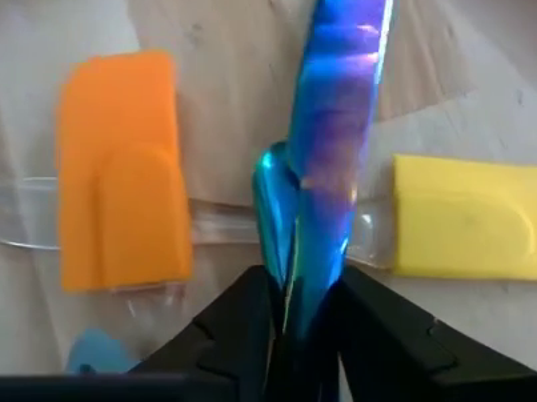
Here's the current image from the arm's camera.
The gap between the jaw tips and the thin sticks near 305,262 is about 0.016 m.
